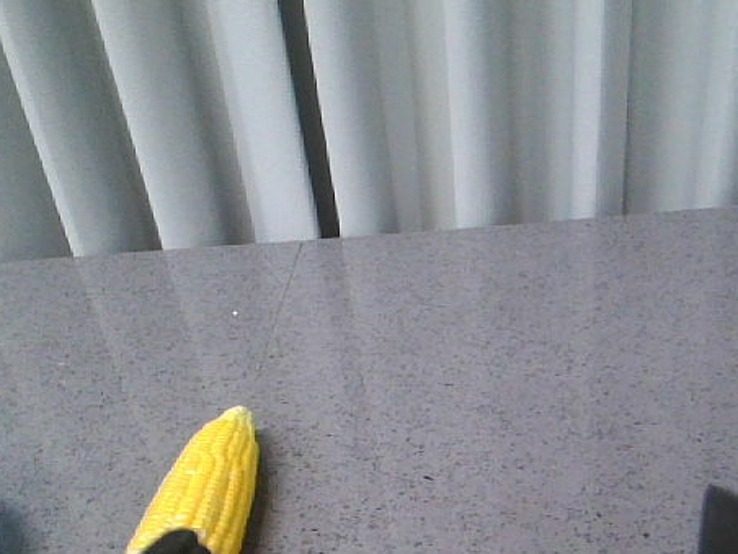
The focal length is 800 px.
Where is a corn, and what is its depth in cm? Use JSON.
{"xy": [206, 494], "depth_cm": 40.2}
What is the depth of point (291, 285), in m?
0.694
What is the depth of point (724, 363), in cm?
54.5
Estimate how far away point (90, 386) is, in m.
0.577
